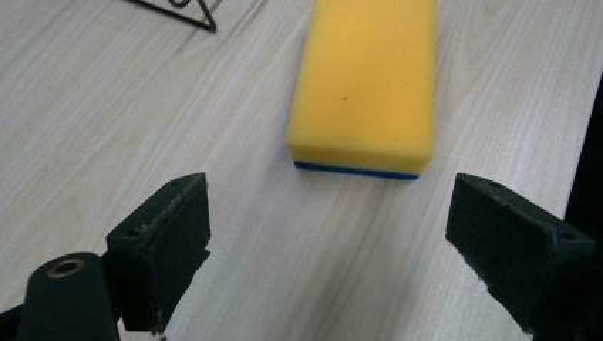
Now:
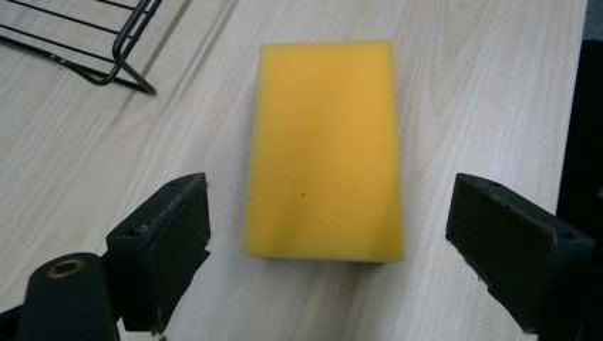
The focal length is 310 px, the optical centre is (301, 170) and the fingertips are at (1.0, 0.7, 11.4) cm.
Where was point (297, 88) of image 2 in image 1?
[348, 17]
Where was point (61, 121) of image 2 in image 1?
[132, 48]
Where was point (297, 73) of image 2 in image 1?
[349, 6]
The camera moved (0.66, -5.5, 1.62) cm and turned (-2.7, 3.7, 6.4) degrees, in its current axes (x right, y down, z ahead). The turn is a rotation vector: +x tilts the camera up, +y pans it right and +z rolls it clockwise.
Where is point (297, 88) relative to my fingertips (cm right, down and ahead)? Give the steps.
Same point in image 1: (348, 17)
Lens distortion: small
Corrected for the turn = (348, 17) rotated by (2.7, -3.7, -6.4) degrees = (310, -4)
Shift in y = -4 − 88 = -92 px
Pixels from centre = -4 − 170 = -174 px
Depth = (focal length × move down − pixels from centre × move ahead) / shift = (310 × (-5.5) − (-174) × 1.62) / (-92) = (-1705 − (-281.88)) / (-92) = -1423.12 / (-92) = 15.5 cm
Right of the camera = (x − centre x) × depth / focal length = (297 − 301) × 15.5 / 310 = -0.2 cm
Down from the camera = (y − centre y) × depth / focal length = (88 − 170) × 15.5 / 310 = -4.1 cm
From the fingertips = (right, down, depth) − fingertips = (-0.2, -4.1, 15.5) − (1.0, 0.7, 11.4) = (-1.2, -4.8, 4.1) cm
Would closing now pinch that exact spot? no
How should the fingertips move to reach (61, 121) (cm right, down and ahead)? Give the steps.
Same point in image 1: (132, 48)
Lens distortion: small
Corrected for the turn = (132, 48) rotated by (2.7, -3.7, -6.4) degrees = (87, 48)
Shift in y = 48 − 121 = -73 px
Pixels from centre = 48 − 170 = -122 px
Depth = (focal length × move down − pixels from centre × move ahead) / shift = (310 × (-5.5) − (-122) × 1.62) / (-73) = (-1705 − (-197.64)) / (-73) = -1507.36 / (-73) = 20.6 cm
Right of the camera ≈ -16.2 cm
Down from the camera ≈ -3.3 cm
From the fingertips = (right, down, depth) − fingertips = (-16.2, -3.3, 20.6) − (1.0, 0.7, 11.4) = (-17.2, -4.0, 9.2) cm
Would closing now pinch that exact spot? no
